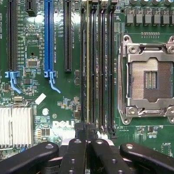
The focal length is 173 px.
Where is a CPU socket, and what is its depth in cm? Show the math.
Position in the image: (150, 78)
Edges: (148, 43), (150, 116)
Size in the image = sqrt((150 - 148)**2 + (116 - 43)**2) = 73 px
True size ~ 8.3 cm
Distance = focal length * true size / size in the image = 173 * 8.3 / 73 = 19.7 cm
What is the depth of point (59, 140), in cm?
19.7
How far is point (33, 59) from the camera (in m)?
0.195
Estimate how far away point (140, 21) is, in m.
0.193
